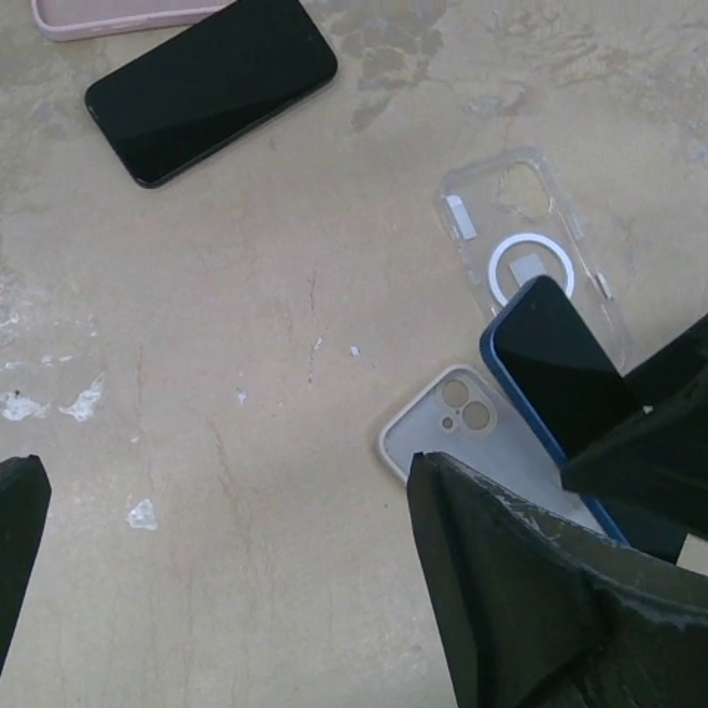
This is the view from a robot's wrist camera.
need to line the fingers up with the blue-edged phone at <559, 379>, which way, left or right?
right
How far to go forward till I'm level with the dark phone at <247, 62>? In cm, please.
Close to 31.3 cm.
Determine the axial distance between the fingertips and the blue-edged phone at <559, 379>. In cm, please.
11.0 cm or so.
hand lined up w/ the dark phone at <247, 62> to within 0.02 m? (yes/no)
No.
